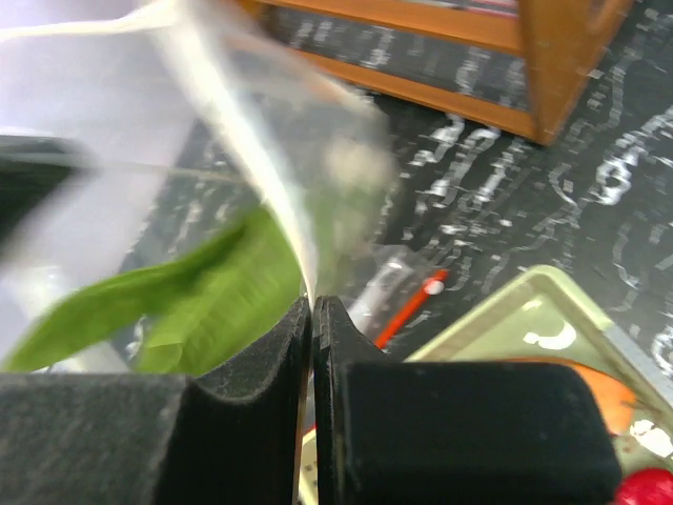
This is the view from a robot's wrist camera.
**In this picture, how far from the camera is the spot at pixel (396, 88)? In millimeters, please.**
474 mm

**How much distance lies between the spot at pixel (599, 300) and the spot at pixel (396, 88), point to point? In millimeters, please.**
304 mm

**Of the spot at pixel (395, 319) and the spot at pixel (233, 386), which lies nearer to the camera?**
The spot at pixel (233, 386)

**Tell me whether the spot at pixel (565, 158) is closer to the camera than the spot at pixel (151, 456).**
No

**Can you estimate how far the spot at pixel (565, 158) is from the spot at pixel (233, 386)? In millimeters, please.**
422 mm

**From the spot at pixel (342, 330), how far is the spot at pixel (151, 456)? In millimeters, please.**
71 mm

